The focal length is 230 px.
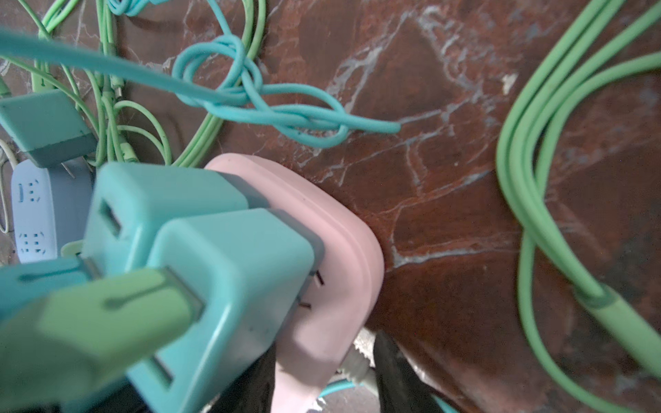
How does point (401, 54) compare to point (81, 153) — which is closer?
point (401, 54)

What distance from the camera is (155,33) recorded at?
169mm

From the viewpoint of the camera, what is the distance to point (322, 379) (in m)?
0.091

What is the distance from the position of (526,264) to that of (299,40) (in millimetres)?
136

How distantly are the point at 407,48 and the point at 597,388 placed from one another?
13.4 centimetres

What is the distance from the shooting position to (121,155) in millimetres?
169

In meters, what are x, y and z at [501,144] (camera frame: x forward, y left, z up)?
(0.083, -0.064, 0.021)

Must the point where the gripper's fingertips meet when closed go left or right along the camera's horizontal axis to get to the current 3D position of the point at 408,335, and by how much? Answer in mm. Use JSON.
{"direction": "right", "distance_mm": 39}

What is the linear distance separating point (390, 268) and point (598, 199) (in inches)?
2.85

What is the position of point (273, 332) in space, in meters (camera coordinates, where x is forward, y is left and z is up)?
(0.075, 0.016, -0.038)

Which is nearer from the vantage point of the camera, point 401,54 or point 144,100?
point 401,54

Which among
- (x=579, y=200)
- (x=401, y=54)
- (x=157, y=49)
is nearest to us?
(x=579, y=200)

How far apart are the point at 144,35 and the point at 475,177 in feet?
0.781

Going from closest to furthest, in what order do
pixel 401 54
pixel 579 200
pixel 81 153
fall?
pixel 579 200
pixel 401 54
pixel 81 153

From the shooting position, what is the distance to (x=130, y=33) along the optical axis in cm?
18.2

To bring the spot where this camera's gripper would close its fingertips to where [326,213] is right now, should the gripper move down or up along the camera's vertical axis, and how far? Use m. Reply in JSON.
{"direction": "up", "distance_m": 0.048}

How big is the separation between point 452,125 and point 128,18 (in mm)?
247

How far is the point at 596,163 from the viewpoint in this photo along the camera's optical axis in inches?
2.98

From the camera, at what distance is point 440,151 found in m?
0.095

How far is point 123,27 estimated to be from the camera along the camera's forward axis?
18.6cm

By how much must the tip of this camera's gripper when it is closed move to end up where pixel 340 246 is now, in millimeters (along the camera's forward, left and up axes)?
(-12, -7, 37)

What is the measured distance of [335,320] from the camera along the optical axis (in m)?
0.086

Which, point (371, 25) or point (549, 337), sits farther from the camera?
point (371, 25)

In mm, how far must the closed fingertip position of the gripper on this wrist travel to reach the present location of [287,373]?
19

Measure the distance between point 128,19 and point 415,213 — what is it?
0.823 ft

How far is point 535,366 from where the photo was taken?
0.085m

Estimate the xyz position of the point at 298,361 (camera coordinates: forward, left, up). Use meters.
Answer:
(0.092, 0.009, -0.057)
